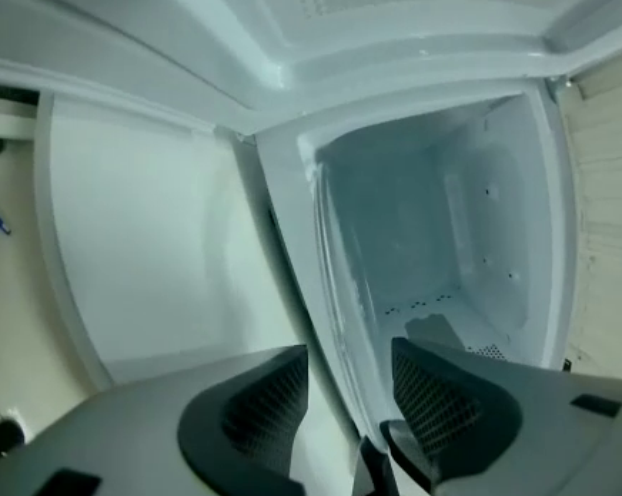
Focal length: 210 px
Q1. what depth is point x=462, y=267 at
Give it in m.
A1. Estimated at 0.325 m.

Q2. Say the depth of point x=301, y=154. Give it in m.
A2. Approximately 0.137 m.

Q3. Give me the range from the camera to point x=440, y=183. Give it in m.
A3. Looks like 0.318 m.

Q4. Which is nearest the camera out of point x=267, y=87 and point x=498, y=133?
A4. Point x=267, y=87, I think.

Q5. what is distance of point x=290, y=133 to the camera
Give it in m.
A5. Maybe 0.132 m.

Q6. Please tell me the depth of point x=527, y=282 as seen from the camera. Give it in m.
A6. About 0.149 m.

